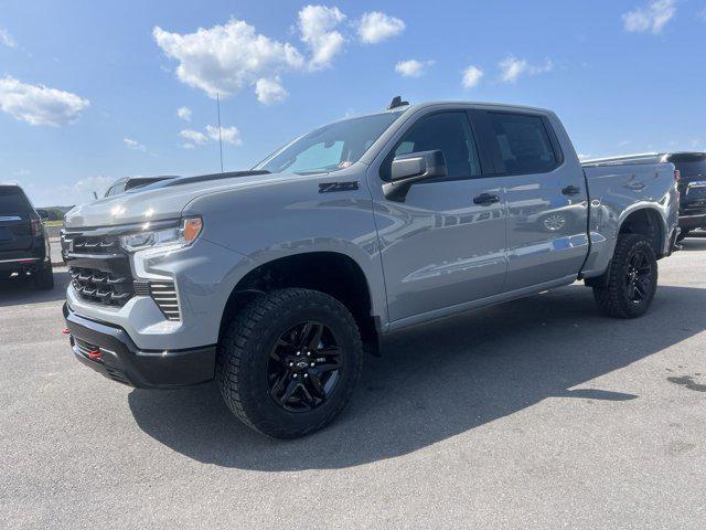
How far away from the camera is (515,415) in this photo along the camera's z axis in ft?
10.2

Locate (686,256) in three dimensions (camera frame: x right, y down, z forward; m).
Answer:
(6.12, -0.15, 9.62)

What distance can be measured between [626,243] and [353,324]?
3.20 m

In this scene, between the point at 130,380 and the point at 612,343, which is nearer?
the point at 130,380

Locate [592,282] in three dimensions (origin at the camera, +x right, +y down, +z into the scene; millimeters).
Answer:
(2292, 163, 5012)

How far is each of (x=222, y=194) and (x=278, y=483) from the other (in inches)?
57.1

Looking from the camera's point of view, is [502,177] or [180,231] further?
[502,177]

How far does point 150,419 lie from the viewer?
3.30 meters

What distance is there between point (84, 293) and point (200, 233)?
1.02 meters

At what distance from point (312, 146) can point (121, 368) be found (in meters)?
2.17

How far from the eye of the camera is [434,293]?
11.4ft

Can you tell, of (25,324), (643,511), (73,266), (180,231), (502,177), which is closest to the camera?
(643,511)

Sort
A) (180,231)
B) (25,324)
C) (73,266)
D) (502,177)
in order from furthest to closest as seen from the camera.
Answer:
(25,324) → (502,177) → (73,266) → (180,231)

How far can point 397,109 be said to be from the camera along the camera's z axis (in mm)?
3777

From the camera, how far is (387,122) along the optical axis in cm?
362

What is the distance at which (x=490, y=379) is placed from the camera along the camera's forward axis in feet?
12.2

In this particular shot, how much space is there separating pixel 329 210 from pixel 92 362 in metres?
1.57

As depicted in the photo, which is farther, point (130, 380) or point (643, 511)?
point (130, 380)

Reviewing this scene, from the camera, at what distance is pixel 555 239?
424 cm

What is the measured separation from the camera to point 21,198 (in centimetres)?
776

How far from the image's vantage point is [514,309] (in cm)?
583

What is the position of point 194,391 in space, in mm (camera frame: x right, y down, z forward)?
(-1124, 897, 3725)

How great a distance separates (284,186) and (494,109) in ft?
6.90
